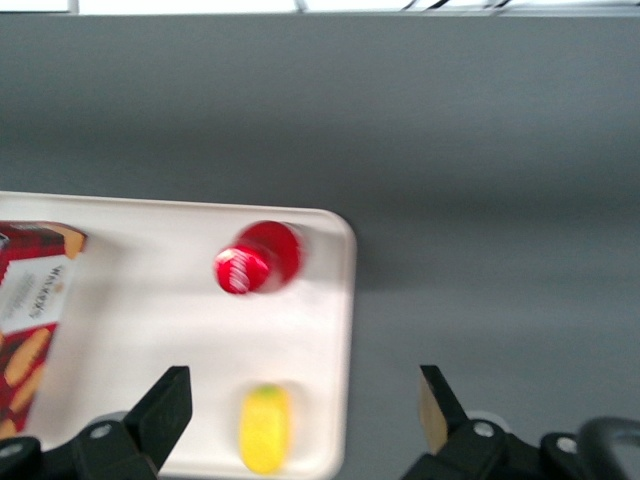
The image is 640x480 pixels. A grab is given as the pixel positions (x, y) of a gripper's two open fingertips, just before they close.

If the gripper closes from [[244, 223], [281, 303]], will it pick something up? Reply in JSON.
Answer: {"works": true}

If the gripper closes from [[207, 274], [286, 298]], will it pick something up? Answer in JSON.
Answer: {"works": true}

